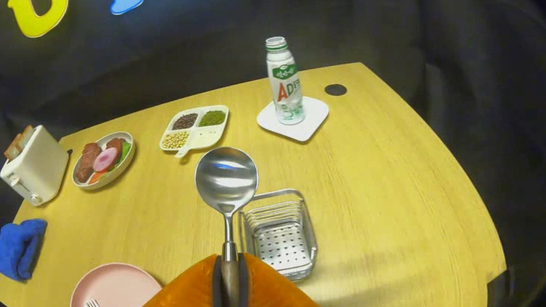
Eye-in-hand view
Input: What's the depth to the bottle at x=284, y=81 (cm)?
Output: ~43.9 cm
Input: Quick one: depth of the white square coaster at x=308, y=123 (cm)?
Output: ~49.3 cm
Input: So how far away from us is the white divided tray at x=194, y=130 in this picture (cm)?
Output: ~55.3 cm
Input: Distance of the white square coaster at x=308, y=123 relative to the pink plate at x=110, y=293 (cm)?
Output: ~50.7 cm
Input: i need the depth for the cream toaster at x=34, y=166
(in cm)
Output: ~40.2 cm
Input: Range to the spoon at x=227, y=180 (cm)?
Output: ~15.1 cm
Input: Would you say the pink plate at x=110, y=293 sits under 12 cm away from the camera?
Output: Nope
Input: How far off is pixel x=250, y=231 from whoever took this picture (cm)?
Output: ~29.9 cm
